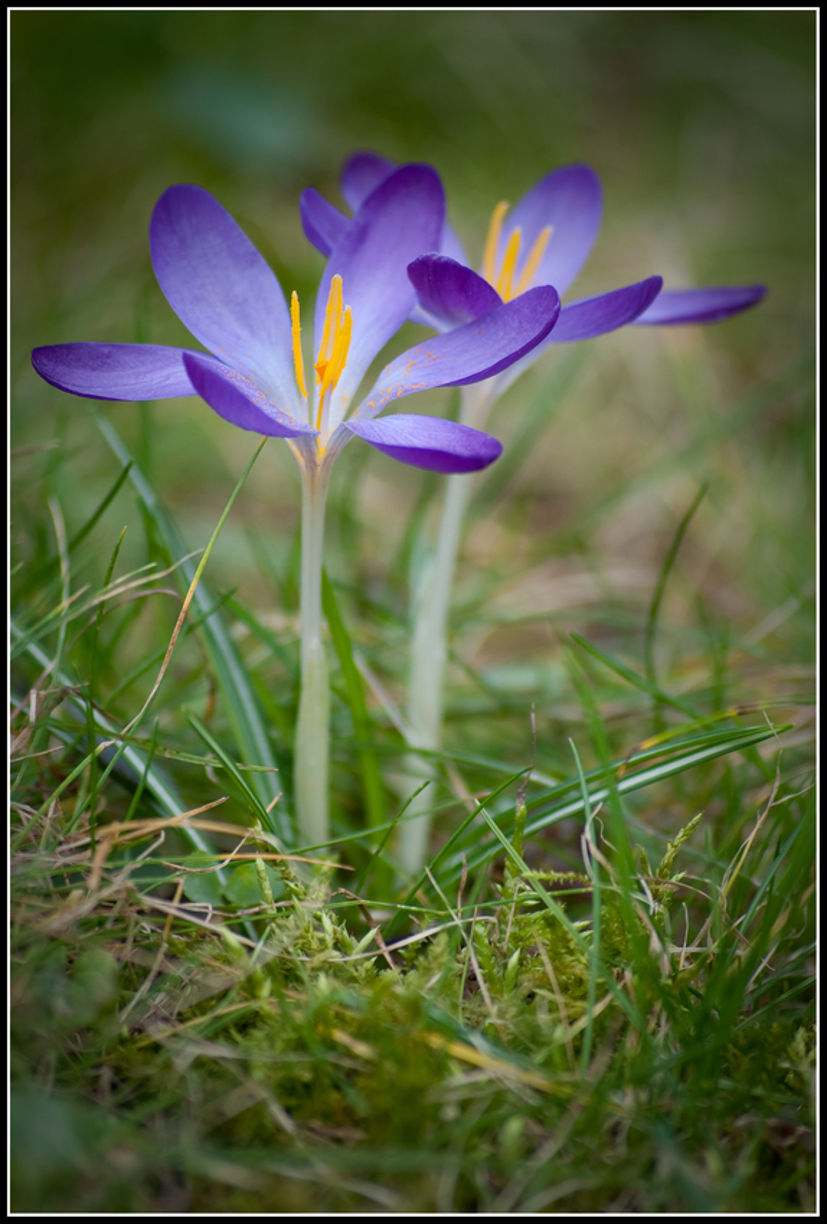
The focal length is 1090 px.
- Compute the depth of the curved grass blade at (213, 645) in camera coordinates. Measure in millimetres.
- The estimated depth of the curved grass blade at (213, 645) from the camera is 173 millimetres.
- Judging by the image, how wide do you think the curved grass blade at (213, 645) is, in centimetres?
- In reality, the curved grass blade at (213, 645) is 0.4 centimetres wide.
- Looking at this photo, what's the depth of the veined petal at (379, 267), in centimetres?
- The veined petal at (379, 267) has a depth from the camera of 15.8 centimetres.
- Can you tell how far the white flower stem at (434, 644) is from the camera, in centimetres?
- In camera coordinates, the white flower stem at (434, 644) has a depth of 17.6 centimetres.
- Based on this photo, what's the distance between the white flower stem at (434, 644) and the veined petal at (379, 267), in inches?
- The distance from the white flower stem at (434, 644) to the veined petal at (379, 267) is 2.3 inches.
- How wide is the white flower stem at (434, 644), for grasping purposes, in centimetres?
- The white flower stem at (434, 644) is roughly 0.6 centimetres across.
